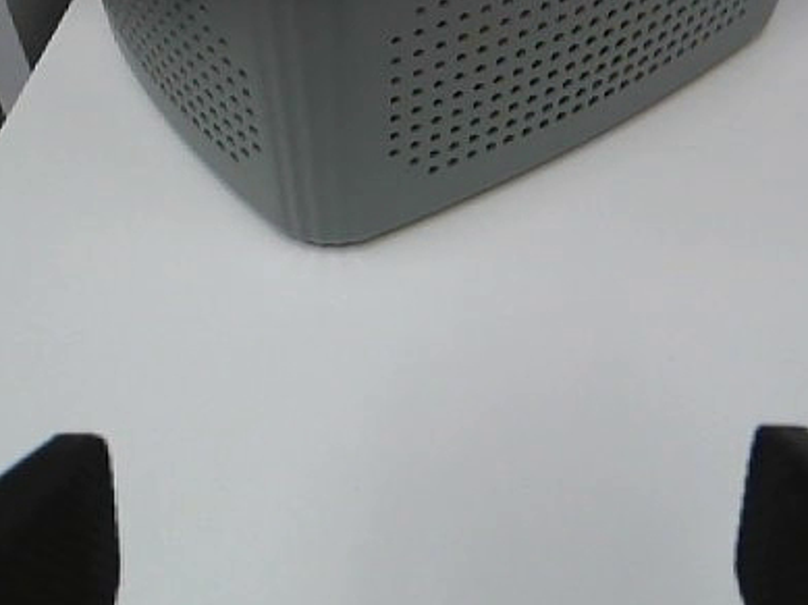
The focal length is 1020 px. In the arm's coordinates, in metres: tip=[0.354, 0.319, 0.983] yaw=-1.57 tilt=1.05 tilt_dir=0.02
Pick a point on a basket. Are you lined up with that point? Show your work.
Basket: pixel (595, 53)
Where the gripper would land if it went straight down: below the picture
Error right in the picture ~ 0.077 m
Error up in the picture ~ 0.310 m
Picture right, in the arm's axes = (cos(yaw), sin(yaw)) = (cos(-1.57), sin(-1.57)) = (0.001, -1.000)
Picture up, in the arm's axes = (-sin(yaw), cos(yaw)) = (1.000, 0.001)
Move = error right * picture right + error up * picture up = 0.077 * (0.001, -1.000) + 0.310 * (1.000, 0.001) = (0.310, -0.077) m
Goal = tip + move = (0.354, 0.319) + (0.310, -0.077) = (0.664, 0.242) m
Distance to move = sqrt(0.310**2 + (-0.077)**2) = 0.319 m
Lined up (within 0.02 m)? 0.319 >= 0.02, so no
